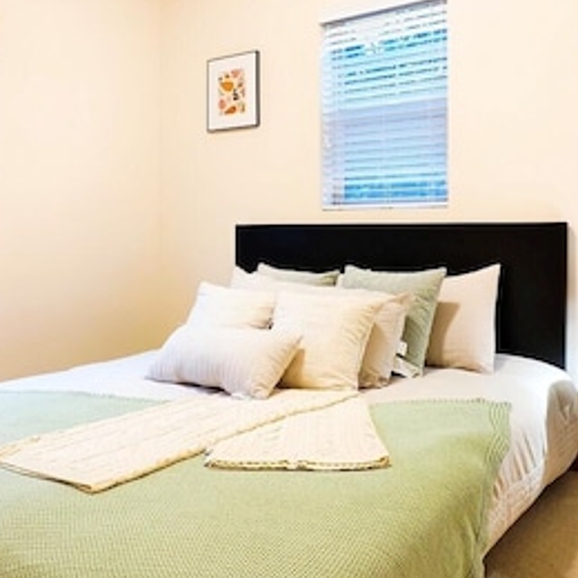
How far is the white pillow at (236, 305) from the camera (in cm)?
258.4
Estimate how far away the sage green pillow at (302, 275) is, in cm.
304.5
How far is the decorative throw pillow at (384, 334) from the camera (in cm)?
240.8
